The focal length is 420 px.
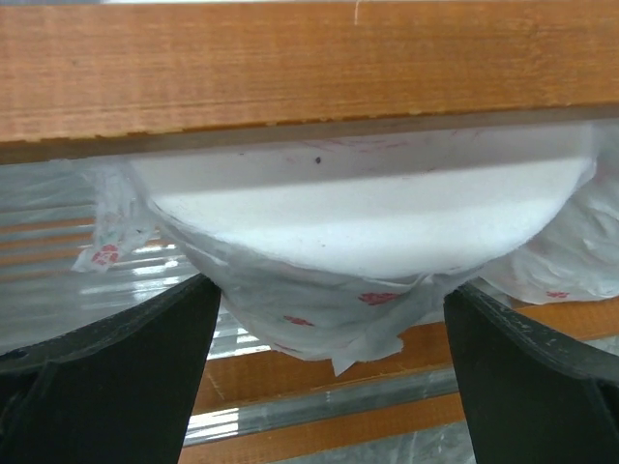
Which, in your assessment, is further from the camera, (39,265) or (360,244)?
(39,265)

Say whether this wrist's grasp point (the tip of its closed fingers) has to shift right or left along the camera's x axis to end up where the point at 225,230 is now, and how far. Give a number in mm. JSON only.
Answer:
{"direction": "left", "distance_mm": 24}

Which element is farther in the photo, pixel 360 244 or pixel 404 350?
pixel 404 350

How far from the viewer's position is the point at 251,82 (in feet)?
0.208

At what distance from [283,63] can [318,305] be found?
0.062 metres

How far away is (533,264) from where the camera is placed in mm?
156

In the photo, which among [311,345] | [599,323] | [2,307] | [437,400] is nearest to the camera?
[311,345]

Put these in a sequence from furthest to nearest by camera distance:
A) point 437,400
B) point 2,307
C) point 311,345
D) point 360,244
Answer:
point 2,307, point 437,400, point 311,345, point 360,244

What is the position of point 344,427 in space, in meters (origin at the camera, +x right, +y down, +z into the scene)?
(0.026, 0.139, 0.293)

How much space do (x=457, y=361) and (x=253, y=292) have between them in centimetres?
6.8

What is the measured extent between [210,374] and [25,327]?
222 millimetres

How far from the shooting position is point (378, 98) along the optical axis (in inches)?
2.54

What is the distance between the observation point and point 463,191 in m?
0.088

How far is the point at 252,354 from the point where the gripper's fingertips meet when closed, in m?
0.053

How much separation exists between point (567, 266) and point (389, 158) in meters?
0.103

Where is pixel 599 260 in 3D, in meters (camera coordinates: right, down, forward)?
(0.100, 0.010, 0.135)

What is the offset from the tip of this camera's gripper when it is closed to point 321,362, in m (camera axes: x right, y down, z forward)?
(-0.002, 0.037, 0.028)

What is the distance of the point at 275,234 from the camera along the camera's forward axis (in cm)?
8.6

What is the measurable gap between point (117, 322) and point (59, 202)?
1.034ft

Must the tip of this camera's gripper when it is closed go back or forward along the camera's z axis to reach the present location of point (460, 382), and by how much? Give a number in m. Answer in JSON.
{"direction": "back", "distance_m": 0.026}

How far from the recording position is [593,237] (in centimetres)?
12.6

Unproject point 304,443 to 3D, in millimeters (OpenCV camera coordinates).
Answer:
(-3, 146, 289)

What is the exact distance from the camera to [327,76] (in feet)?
0.211

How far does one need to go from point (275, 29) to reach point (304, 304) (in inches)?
2.59

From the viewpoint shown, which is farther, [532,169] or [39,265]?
[39,265]

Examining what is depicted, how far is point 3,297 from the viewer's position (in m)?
0.325

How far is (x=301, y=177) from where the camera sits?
8.8 centimetres
